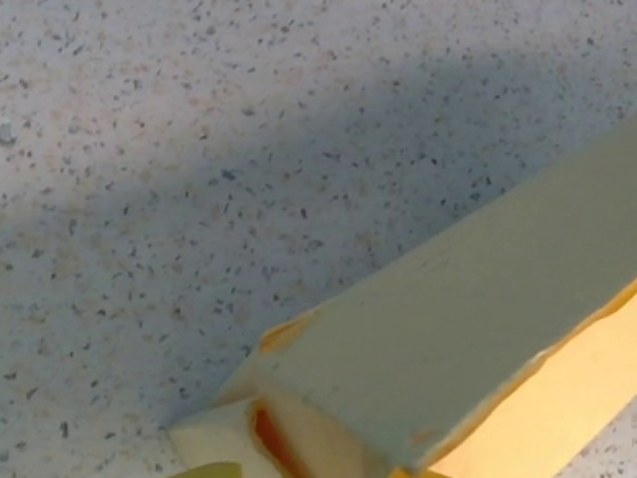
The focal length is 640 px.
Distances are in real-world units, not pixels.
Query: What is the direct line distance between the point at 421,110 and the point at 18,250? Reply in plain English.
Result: It's about 157 mm.
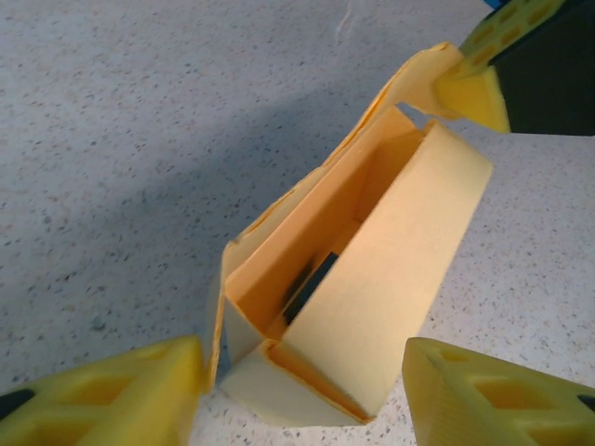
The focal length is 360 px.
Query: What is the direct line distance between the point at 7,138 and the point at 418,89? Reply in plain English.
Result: It's about 250 mm.
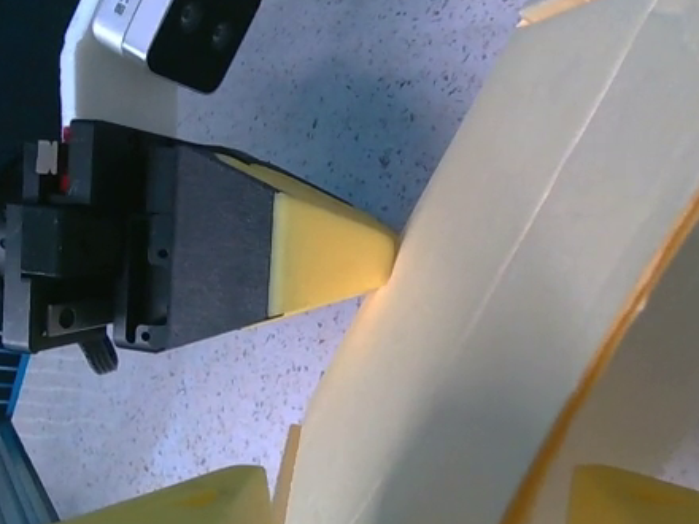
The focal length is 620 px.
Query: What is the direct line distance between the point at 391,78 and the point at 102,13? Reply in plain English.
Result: It's about 121 mm.
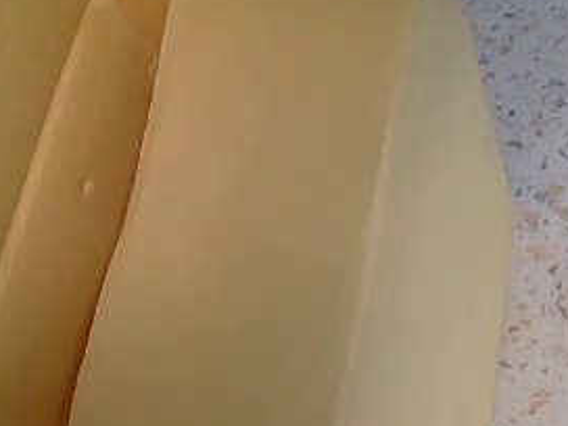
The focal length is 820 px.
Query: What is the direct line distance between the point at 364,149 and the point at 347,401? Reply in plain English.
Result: It's about 30 mm.
